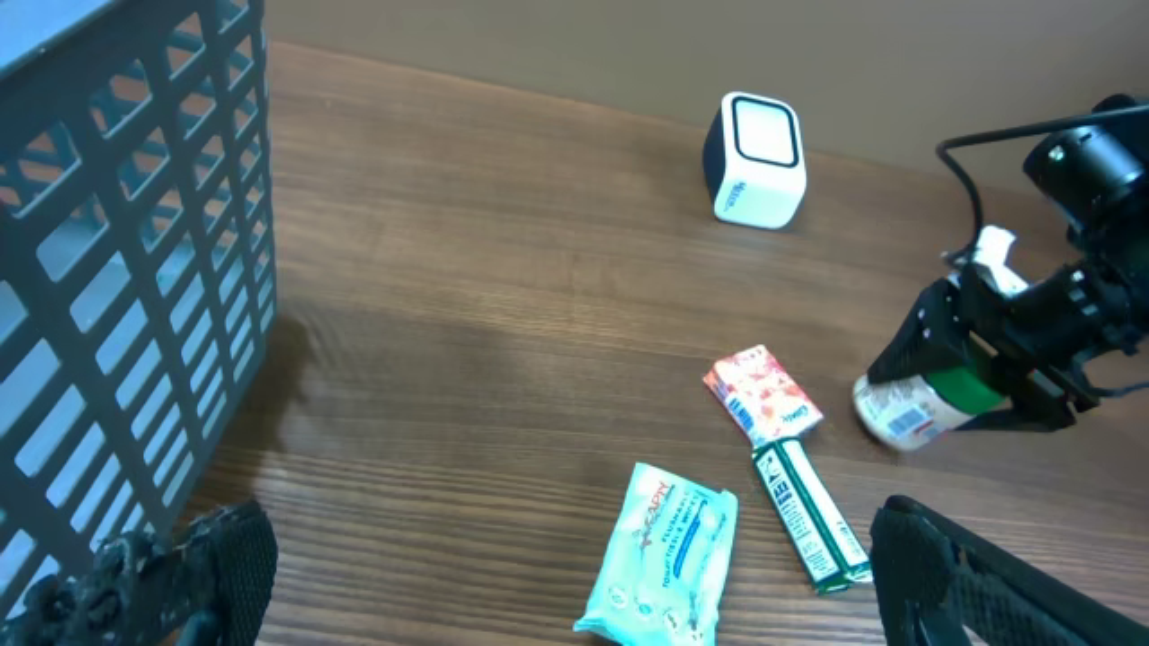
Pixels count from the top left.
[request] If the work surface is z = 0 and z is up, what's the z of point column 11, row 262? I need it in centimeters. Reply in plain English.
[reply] Its height is 22.1 cm.
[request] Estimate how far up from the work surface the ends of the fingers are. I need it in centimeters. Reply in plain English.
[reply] The tips are 25.3 cm up.
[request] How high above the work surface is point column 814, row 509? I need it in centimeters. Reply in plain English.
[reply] It's 3.1 cm up.
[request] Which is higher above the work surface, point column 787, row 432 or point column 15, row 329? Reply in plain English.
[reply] Point column 15, row 329 is higher.
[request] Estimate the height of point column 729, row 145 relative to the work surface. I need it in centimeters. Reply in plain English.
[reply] Its height is 6.5 cm.
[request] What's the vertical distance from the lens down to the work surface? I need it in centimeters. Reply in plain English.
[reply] The camera is at 34.5 cm.
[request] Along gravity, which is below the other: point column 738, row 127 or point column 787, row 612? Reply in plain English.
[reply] Point column 787, row 612 is lower.
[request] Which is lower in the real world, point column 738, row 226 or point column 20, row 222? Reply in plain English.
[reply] It's point column 738, row 226.
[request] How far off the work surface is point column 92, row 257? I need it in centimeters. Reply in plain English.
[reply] It's 20.2 cm up.
